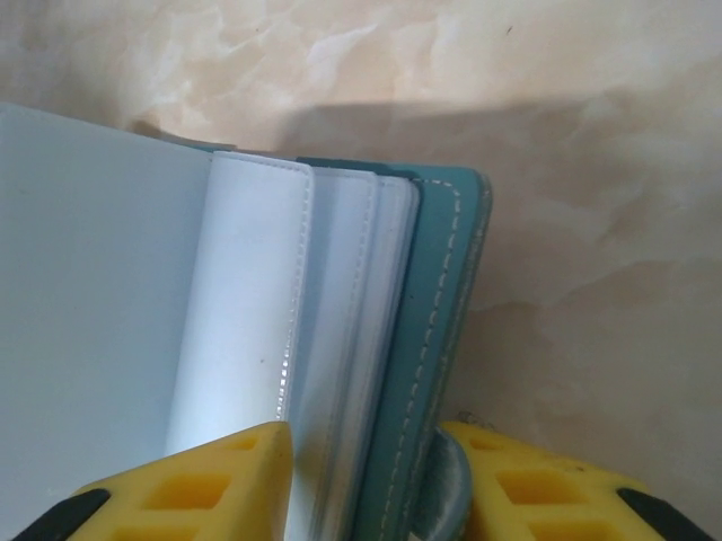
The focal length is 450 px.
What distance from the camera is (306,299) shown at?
106 millimetres

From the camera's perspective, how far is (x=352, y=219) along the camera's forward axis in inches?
3.78

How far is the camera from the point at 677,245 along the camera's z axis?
3.08 inches

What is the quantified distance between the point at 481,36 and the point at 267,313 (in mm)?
83

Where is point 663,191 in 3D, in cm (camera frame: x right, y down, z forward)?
(5.5, -1.5, 7.9)

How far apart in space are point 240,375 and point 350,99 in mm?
80

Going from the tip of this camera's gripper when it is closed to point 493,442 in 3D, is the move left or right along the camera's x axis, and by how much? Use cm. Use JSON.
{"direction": "right", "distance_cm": 2.3}

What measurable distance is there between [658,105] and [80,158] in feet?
0.460

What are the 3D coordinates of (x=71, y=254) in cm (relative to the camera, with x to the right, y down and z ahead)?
(-8.4, -0.6, 12.7)

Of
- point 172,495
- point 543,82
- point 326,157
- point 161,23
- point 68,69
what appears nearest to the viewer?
point 172,495

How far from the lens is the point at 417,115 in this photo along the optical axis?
0.345ft

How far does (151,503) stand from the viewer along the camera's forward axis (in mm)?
64

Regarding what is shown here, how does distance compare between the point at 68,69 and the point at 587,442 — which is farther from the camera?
the point at 68,69

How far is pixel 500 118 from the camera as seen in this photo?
0.311ft

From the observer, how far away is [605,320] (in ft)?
0.277

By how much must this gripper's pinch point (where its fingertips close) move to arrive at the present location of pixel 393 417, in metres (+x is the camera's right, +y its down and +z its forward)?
(0.006, -0.007, -0.004)

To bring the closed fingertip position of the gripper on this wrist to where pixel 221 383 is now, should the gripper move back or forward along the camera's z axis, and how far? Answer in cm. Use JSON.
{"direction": "forward", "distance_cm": 3.5}

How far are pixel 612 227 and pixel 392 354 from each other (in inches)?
1.93

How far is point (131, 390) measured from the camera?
5.55 inches

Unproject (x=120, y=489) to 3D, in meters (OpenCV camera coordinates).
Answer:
(-0.035, 0.031, 0.064)

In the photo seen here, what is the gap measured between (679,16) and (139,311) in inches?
5.90

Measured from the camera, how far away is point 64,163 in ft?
0.404

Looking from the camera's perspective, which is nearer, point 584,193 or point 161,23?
point 584,193

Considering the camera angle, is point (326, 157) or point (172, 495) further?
point (326, 157)

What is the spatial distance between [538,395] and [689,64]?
67mm

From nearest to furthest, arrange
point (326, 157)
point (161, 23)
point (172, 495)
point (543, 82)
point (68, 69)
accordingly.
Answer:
1. point (172, 495)
2. point (543, 82)
3. point (326, 157)
4. point (161, 23)
5. point (68, 69)

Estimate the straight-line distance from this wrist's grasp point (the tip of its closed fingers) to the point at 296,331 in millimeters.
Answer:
30
